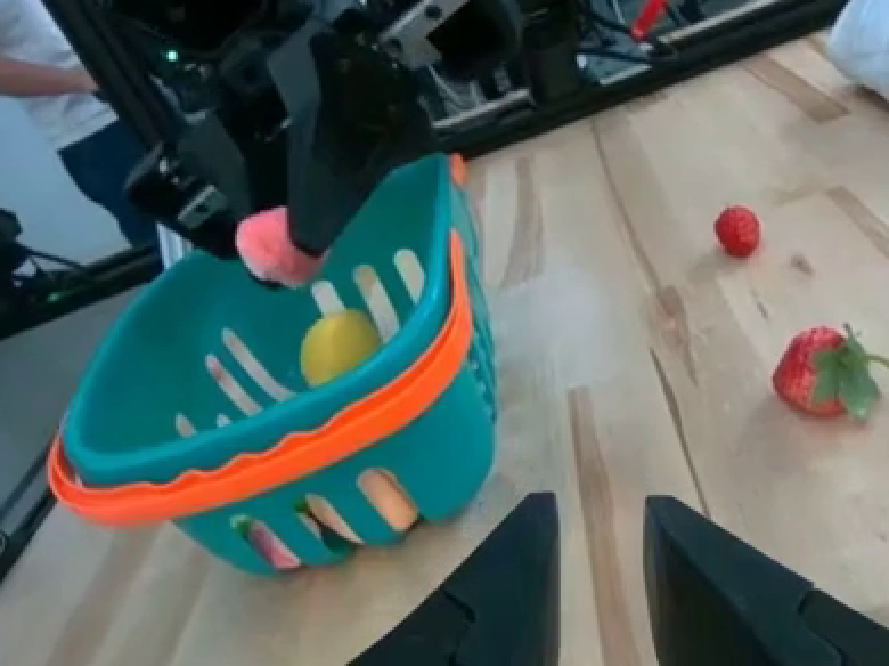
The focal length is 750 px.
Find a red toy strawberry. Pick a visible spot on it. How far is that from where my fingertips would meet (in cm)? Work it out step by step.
Where the fingertips would meet: at (621, 526), depth: about 10.9 cm
Red toy strawberry: at (821, 375), depth: about 27.3 cm
Ahead = object depth - fingertip depth = 27.3 - 10.9 = 16.4 cm
Right of the fingertips: about 9.0 cm
Down from the fingertips: about -2.8 cm
Distance = sqrt(ahead^2 + right^2 + down^2) = sqrt(16.4^2 + 9.0^2 + (-2.8)^2) = 18.9 cm
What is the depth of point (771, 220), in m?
0.423
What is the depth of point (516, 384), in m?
0.378
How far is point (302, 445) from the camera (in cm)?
24.2
